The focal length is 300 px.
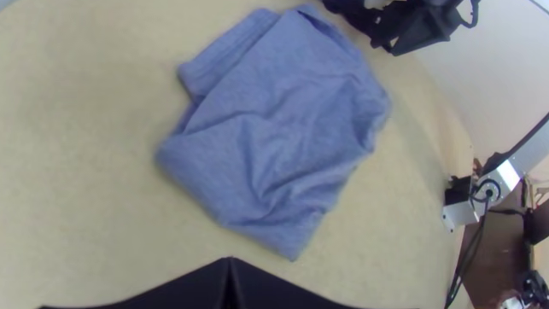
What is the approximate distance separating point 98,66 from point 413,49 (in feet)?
1.234

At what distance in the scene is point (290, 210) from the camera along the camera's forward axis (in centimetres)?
25.6

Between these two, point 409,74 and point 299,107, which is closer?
point 299,107

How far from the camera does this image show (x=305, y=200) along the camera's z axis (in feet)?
0.845

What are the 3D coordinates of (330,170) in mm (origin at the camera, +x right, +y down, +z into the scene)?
(53, 14, 275)

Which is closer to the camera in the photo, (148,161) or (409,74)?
(148,161)

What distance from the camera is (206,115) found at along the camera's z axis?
0.812 feet

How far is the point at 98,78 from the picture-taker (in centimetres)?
23.4

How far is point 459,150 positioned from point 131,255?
665 mm

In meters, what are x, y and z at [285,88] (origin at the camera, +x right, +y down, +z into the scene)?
(0.013, -0.069, 0.305)

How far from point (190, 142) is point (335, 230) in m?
0.189

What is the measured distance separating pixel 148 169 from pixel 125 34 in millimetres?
150

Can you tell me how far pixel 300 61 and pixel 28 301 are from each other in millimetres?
358

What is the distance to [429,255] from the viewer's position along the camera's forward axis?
0.409 meters

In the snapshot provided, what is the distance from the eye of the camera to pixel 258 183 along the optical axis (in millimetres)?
253

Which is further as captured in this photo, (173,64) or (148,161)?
(173,64)

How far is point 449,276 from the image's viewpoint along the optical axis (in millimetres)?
432

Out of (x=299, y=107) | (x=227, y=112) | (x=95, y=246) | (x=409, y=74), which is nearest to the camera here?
(x=95, y=246)

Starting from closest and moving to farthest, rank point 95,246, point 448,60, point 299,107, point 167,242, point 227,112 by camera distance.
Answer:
point 95,246 → point 167,242 → point 227,112 → point 299,107 → point 448,60

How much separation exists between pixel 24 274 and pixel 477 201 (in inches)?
24.14

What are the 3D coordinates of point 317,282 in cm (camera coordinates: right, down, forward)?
(4.8, 13.2, 28.6)

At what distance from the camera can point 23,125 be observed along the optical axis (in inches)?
7.29

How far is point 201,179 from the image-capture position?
0.752 ft
